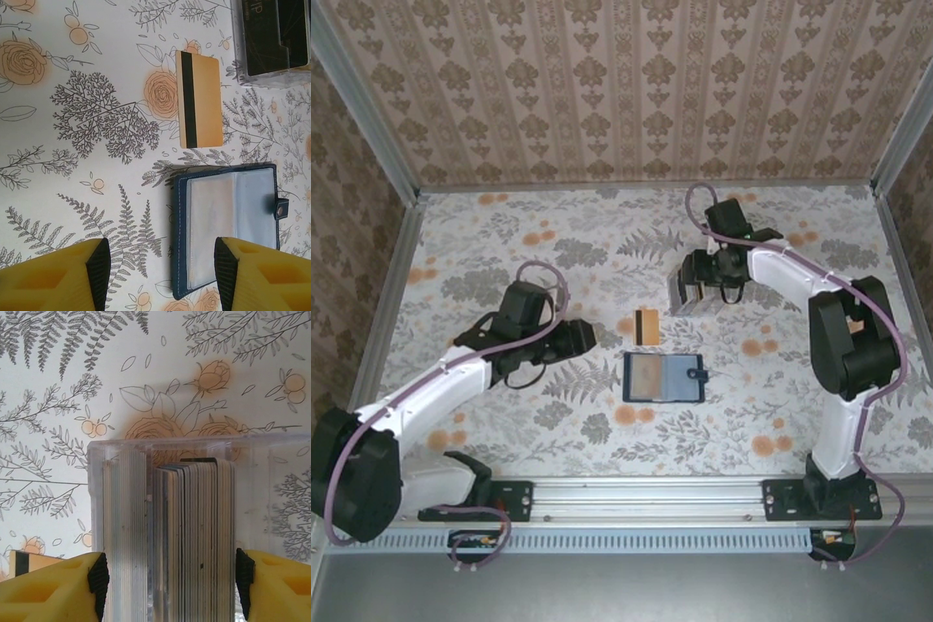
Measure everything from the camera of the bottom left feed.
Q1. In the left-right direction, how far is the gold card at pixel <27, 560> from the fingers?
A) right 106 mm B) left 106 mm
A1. B)

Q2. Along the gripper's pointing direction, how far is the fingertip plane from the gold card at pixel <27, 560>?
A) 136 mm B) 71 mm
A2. B)

